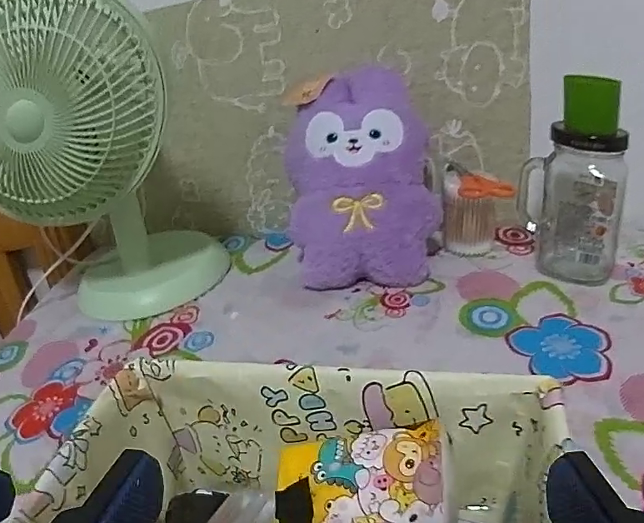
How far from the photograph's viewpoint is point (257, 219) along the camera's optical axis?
0.607 metres

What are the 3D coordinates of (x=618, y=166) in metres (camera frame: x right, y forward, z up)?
(0.250, 0.380, 0.087)

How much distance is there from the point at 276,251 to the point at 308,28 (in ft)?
0.798

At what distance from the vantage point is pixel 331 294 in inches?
18.17

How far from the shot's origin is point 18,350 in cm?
43.6

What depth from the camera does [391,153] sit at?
451 mm

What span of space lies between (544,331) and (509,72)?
0.282m

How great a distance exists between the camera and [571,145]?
386 mm

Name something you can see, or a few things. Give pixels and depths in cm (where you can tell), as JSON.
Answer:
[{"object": "glass handled jar", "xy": [587, 199]}, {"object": "green desk fan", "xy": [57, 129], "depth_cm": 34.7}, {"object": "cartoon-lined box", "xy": [533, 402], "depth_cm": 18.4}, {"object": "purple plush toy", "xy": [361, 179], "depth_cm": 44.4}, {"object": "green cup", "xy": [591, 102], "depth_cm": 36.8}, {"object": "yellow cartoon-printed pack", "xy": [371, 481], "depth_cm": 17.8}]

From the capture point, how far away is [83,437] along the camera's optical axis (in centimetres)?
18.8

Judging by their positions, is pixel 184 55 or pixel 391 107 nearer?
pixel 391 107

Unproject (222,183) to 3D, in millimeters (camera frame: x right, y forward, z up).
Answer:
(-118, 594, 93)

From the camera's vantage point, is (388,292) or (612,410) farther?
(388,292)

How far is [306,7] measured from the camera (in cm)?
49.3

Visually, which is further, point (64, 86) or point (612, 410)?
point (64, 86)

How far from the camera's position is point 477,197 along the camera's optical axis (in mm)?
436

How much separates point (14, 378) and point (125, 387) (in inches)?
10.40

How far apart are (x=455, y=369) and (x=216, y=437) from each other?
0.189m
